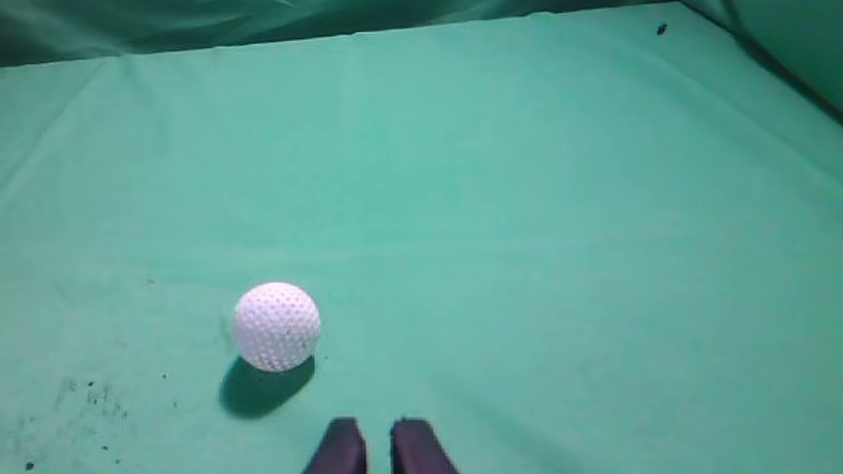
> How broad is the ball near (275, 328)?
The width of the ball near (275, 328) is 1.5 in.
